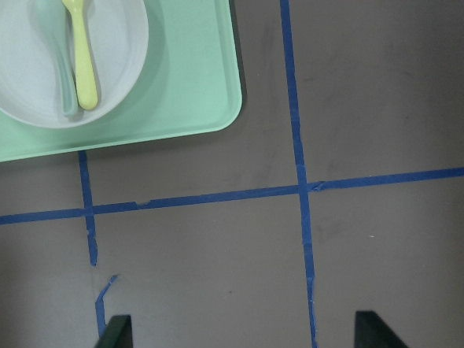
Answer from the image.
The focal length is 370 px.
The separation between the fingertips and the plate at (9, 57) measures 40.1 centimetres.
